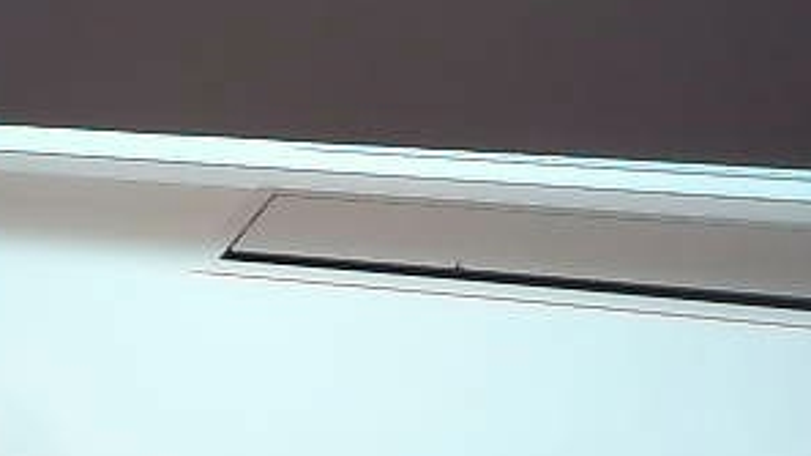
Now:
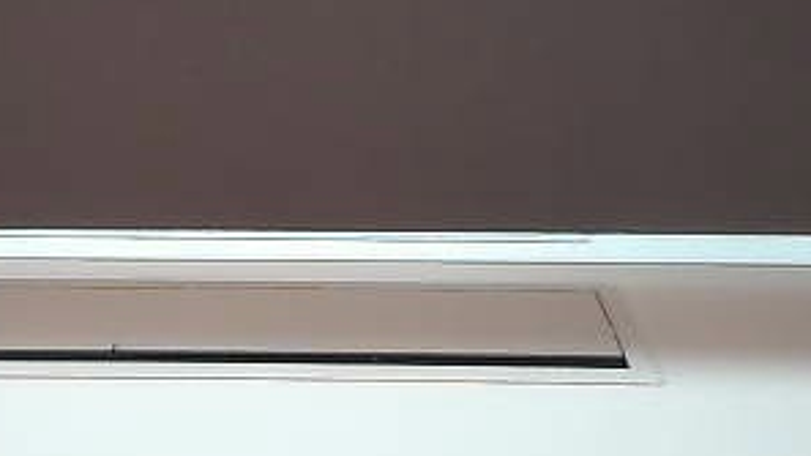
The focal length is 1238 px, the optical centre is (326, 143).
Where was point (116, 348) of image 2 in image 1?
[461, 266]
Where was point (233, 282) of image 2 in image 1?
[577, 210]
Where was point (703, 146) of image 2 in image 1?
out of view
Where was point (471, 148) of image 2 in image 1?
out of view
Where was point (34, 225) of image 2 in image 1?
[378, 142]
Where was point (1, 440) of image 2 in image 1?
[354, 347]
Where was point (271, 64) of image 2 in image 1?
out of view
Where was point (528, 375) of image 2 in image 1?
out of view
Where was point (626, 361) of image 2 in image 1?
out of view
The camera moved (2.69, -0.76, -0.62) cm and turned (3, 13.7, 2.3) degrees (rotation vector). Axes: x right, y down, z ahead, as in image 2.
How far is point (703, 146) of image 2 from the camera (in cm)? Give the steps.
Same point in image 1: out of view, so can't triangulate
Depth by eye ~ 69.1 cm
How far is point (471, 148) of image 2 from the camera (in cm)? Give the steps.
Same point in image 1: out of view, so can't triangulate
Depth by eye ~ 69.4 cm
